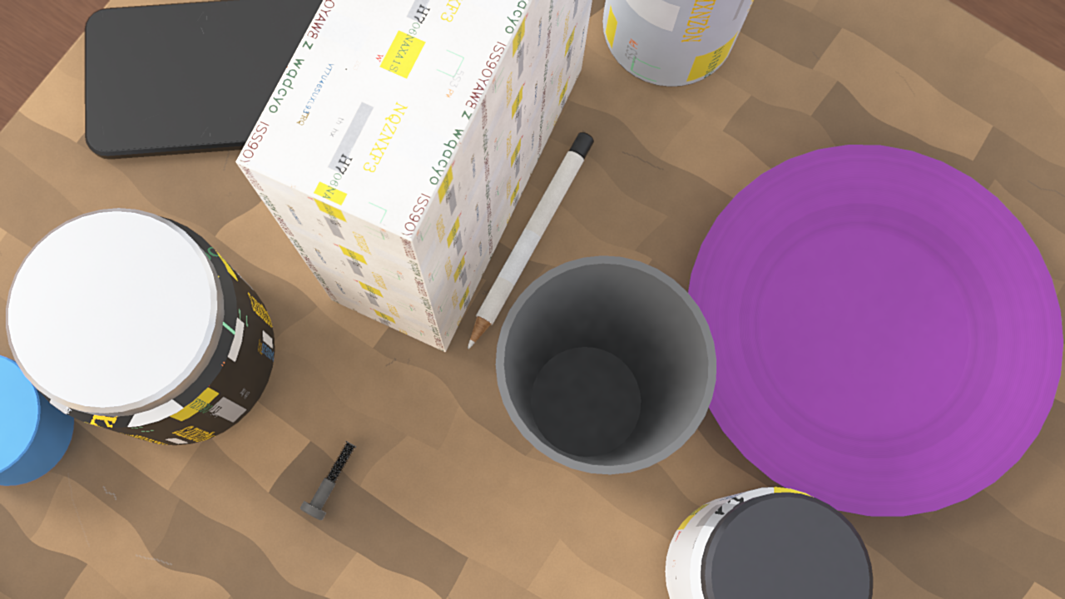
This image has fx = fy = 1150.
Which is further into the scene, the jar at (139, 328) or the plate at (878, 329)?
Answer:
The plate, it's more distant.
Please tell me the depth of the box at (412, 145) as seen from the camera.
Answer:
It's 349 mm away.
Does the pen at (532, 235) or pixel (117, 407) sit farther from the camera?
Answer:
The pen at (532, 235) is further.
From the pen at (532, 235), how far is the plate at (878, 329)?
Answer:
I'd say 168 mm.
